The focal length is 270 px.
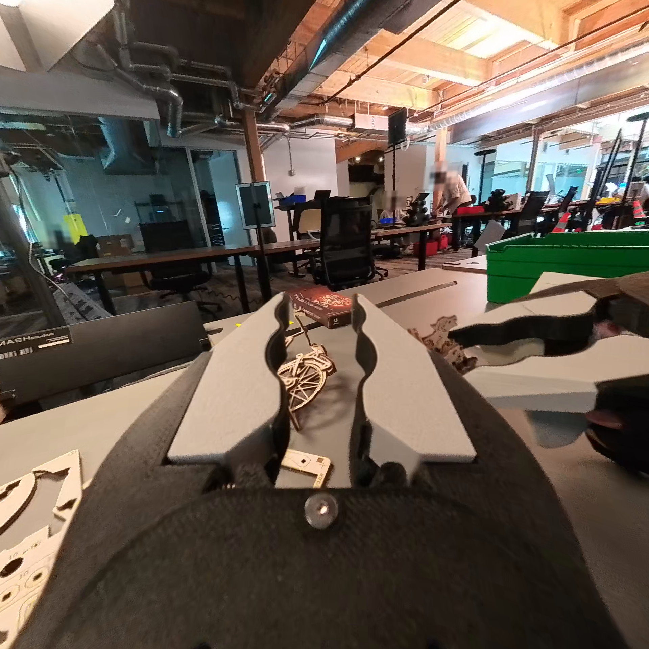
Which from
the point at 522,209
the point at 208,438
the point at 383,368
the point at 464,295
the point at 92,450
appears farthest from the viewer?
the point at 522,209

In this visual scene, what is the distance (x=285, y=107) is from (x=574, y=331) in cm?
549.4

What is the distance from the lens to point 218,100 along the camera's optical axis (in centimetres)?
428.1

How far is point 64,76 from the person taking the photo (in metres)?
3.297

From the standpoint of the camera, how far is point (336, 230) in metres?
2.124

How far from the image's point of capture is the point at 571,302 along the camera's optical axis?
0.159m

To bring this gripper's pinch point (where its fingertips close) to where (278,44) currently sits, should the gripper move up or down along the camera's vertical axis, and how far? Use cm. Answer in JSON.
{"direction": "up", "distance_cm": 335.6}

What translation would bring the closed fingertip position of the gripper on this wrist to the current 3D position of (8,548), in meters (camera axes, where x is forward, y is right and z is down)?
(0.008, -0.186, 0.147)

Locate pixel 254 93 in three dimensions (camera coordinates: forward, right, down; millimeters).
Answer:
(4148, -1074, -3514)

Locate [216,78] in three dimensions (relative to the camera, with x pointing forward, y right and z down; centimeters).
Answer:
(383.2, -152.0, -345.6)

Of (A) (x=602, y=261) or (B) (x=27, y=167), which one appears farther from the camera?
(B) (x=27, y=167)

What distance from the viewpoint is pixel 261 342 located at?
0.322ft

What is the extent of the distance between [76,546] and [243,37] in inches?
210.65

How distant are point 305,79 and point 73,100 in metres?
2.915

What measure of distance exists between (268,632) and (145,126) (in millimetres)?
6228

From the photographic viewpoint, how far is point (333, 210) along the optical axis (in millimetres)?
2036

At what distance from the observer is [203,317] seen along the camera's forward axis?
2849mm

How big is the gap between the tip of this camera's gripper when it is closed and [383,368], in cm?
7.3

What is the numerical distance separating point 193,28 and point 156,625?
5154mm

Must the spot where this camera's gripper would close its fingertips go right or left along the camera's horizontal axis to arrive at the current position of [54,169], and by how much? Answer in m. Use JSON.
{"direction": "left", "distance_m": 4.400}

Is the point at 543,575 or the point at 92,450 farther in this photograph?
the point at 92,450

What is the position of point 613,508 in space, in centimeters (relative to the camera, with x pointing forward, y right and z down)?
(15.3, 16.2, 10.4)

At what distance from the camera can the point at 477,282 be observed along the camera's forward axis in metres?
0.643

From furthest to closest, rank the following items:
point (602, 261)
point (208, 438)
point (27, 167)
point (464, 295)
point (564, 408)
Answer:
point (27, 167) > point (464, 295) > point (602, 261) > point (564, 408) > point (208, 438)

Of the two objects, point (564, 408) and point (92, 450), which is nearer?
point (564, 408)

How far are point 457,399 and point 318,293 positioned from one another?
52.1 cm

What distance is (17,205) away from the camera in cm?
403.5
